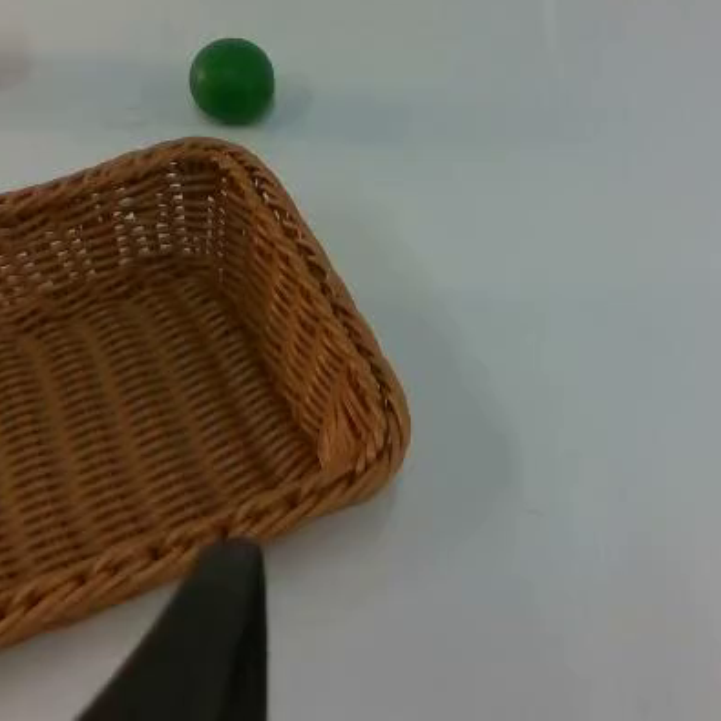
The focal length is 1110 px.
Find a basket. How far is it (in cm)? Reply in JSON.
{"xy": [334, 320], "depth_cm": 42.0}
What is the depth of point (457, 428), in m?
0.46
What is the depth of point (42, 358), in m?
0.48
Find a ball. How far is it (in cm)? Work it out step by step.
Pixel: (229, 81)
Edges: (188, 82), (274, 82)
Span in the image = 274 - 188 = 86 px
Real span: about 4.5 cm
Depth = focal length * real span / span in the image = 1110 * 4.5 / 86 = 58.1 cm
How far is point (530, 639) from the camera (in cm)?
40.4
